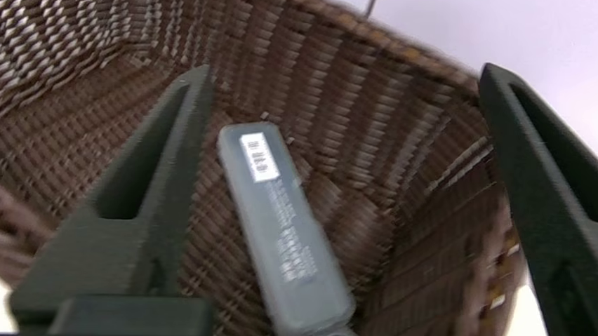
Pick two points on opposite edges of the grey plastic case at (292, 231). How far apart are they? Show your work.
Real size ≈ 4.1 cm
Endpoints: (248, 245), (318, 224)
Size in the image = sqrt((318 - 248)^2 + (245 - 224)^2) = 73 px
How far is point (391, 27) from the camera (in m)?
0.271
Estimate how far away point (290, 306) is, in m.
0.223
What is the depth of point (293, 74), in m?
0.293
